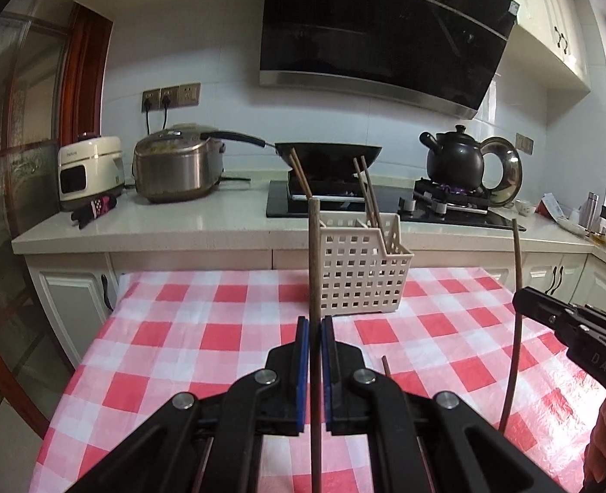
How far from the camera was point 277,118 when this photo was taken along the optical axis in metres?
0.951

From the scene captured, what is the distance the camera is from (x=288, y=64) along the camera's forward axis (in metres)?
0.759

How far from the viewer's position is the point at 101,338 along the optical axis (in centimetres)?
30.9

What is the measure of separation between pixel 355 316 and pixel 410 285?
0.561 feet

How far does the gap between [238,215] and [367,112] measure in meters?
0.740

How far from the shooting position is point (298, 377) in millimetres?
79

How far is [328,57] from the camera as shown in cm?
74.2

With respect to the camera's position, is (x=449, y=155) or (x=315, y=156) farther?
(x=449, y=155)

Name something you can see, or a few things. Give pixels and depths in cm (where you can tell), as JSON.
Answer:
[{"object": "wok", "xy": [330, 152], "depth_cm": 64.4}, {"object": "brown chopstick", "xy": [314, 256]}, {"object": "red-checked tablecloth", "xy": [178, 334], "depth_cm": 34.7}, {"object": "black kettle", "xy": [455, 157], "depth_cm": 71.5}, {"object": "white slotted basket", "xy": [360, 274], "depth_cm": 38.5}, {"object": "steel pot", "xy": [174, 170], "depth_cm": 62.6}]

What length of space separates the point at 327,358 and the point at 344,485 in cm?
18.8

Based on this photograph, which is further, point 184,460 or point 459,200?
point 459,200

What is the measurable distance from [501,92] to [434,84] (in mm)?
579

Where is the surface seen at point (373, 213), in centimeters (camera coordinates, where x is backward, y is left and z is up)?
(-42.6, -11.5, 5.4)

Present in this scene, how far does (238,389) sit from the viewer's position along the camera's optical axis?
0.072 metres

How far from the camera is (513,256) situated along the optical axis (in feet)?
1.985

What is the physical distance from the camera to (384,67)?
2.511ft

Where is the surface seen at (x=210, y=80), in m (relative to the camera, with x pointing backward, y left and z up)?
(-0.856, 0.367, 0.650)

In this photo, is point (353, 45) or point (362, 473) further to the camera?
point (353, 45)
